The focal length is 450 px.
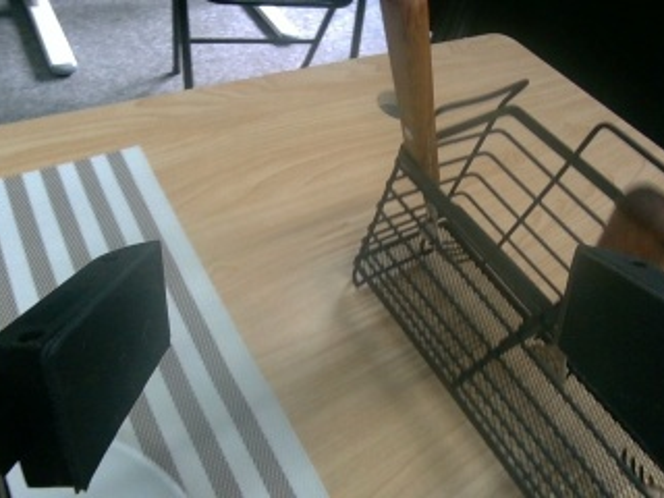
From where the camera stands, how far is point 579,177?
43.2cm

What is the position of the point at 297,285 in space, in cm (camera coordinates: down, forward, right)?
(2.4, 29.8, -2.3)

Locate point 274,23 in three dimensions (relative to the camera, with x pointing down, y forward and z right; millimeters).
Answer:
(-810, 1610, -206)

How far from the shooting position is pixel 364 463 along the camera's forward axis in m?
0.239

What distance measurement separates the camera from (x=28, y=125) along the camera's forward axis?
0.337m

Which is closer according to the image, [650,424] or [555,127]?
[650,424]

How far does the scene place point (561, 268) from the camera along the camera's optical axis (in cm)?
35.1

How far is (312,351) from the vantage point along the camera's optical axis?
0.272 metres

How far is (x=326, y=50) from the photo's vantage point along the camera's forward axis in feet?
5.169

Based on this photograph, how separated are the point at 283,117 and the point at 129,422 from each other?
0.276 meters

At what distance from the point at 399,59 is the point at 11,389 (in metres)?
0.146

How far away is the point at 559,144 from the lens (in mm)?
238

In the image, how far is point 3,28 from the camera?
1355 mm

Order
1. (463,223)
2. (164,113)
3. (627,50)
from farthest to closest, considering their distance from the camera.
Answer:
(627,50), (164,113), (463,223)

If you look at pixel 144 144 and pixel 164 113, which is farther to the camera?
pixel 164 113

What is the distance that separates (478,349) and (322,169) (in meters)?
0.183

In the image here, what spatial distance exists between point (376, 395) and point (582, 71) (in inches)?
55.36
